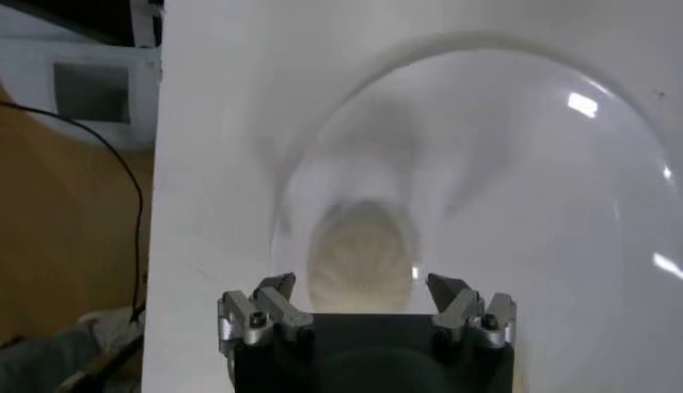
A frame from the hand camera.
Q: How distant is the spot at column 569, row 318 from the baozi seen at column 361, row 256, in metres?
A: approximately 0.181 meters
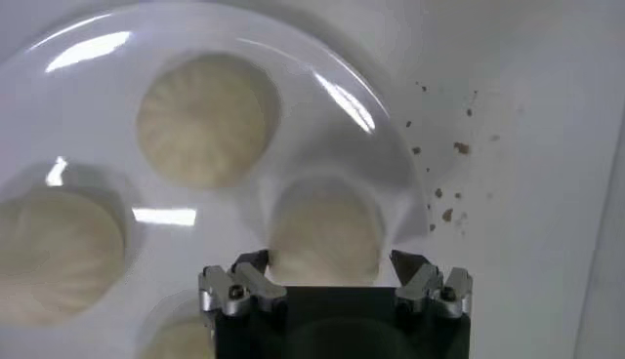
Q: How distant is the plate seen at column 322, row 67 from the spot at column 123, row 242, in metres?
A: approximately 0.185 meters
